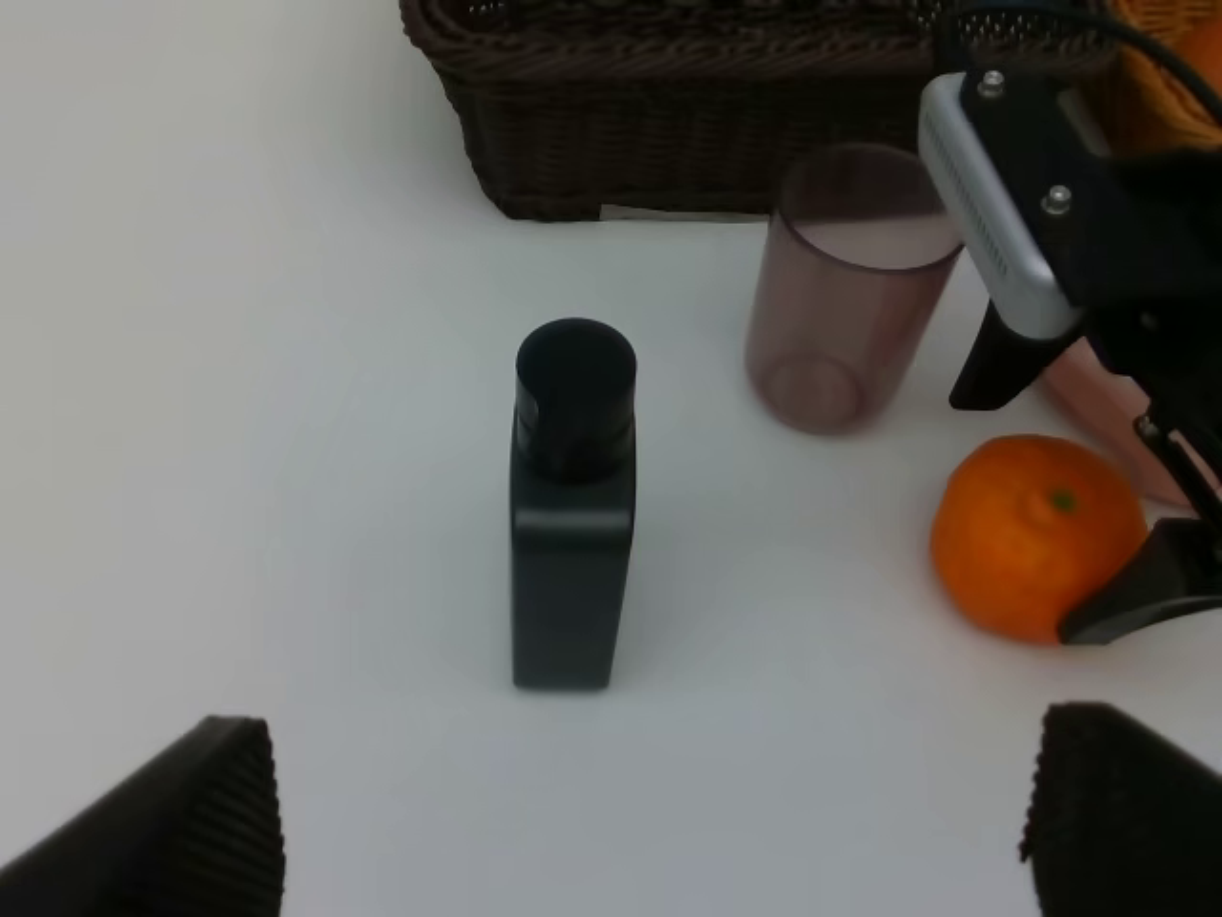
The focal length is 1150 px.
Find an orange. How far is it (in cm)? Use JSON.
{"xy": [1035, 537], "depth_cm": 38.6}
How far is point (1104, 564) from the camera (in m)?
0.38
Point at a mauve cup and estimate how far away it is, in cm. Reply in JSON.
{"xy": [850, 287], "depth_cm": 38.8}
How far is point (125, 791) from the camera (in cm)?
10.0
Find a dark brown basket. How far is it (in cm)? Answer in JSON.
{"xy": [631, 115], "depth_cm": 47.3}
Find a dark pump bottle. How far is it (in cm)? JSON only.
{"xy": [575, 518], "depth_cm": 29.6}
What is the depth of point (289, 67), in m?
0.59
